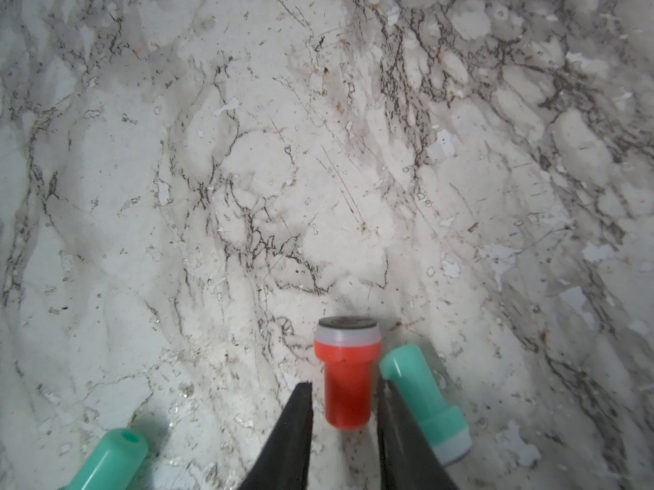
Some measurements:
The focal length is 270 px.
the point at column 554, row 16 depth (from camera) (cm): 15
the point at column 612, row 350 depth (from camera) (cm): 11
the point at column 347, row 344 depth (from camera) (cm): 10
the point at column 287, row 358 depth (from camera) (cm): 12
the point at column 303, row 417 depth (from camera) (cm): 8
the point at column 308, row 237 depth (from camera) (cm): 14
